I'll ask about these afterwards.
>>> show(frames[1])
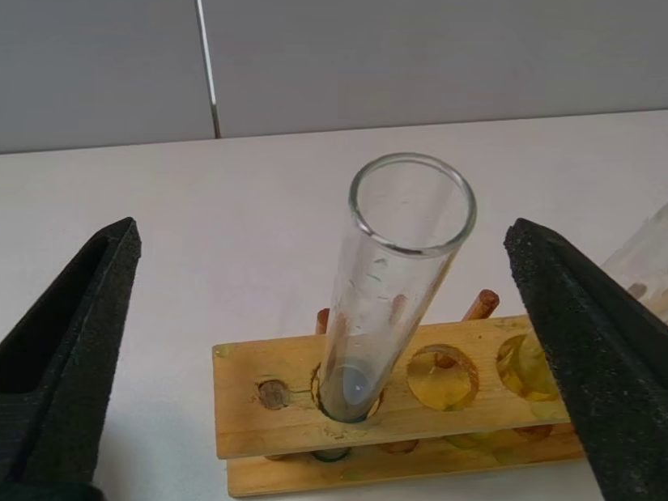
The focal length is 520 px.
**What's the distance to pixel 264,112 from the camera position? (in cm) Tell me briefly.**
Estimated at 33.4 cm.

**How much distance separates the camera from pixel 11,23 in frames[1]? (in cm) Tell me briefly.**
About 25.3 cm from the camera.

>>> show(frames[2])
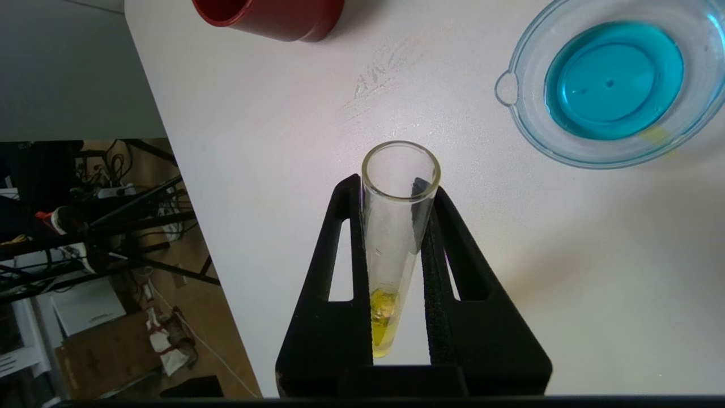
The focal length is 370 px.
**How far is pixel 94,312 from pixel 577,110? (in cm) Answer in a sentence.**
My estimate is 271.4 cm.

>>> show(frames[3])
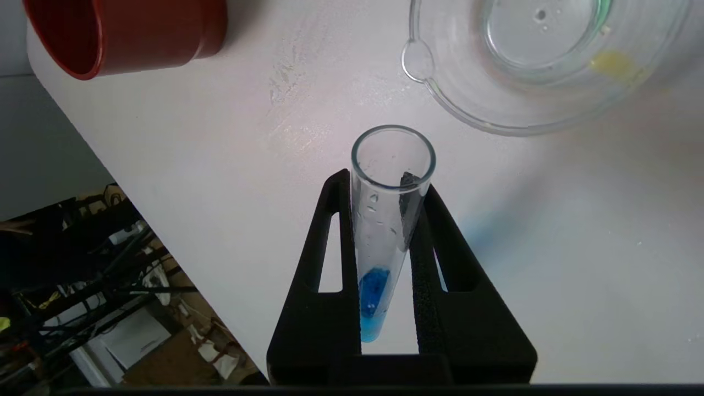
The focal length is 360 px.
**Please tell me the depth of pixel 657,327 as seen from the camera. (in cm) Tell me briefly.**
About 17.9 cm from the camera.

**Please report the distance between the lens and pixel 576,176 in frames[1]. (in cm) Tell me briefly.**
Roughly 35.3 cm from the viewpoint.

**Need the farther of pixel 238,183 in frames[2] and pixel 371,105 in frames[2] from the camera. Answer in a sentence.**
Pixel 238,183 in frames[2], it's more distant.

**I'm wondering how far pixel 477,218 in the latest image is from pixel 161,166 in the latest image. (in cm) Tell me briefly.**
About 31.9 cm apart.

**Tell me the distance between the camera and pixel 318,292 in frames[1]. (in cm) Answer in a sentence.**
That's 28.7 cm.

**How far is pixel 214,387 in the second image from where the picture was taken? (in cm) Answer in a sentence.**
Its depth is about 199.2 cm.

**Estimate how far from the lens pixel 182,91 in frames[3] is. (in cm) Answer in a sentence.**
I'd say 30.9 cm.

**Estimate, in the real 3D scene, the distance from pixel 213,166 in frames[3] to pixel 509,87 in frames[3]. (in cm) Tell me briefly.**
approx 25.4 cm

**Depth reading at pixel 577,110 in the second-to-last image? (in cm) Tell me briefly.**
Close to 21.4 cm.

